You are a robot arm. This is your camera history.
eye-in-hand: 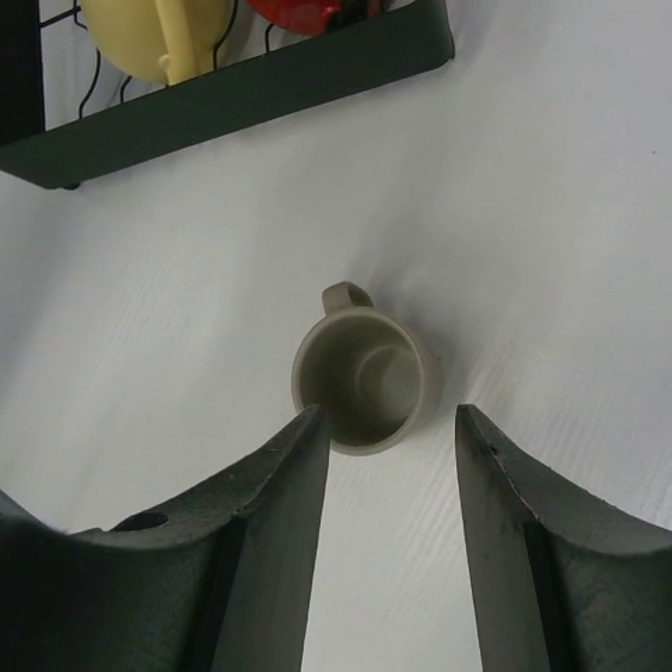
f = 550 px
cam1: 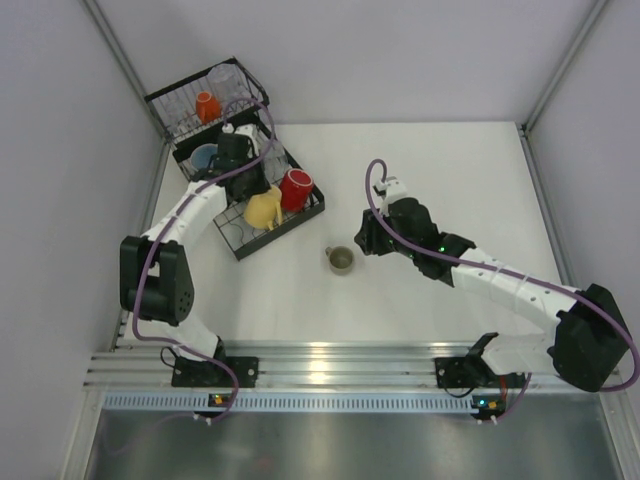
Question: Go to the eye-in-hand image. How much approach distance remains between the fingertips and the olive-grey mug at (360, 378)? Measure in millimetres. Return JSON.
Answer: {"answer_mm": 92}

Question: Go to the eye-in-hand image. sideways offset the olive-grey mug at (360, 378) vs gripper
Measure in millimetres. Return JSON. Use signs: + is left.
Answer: {"left_mm": 19}

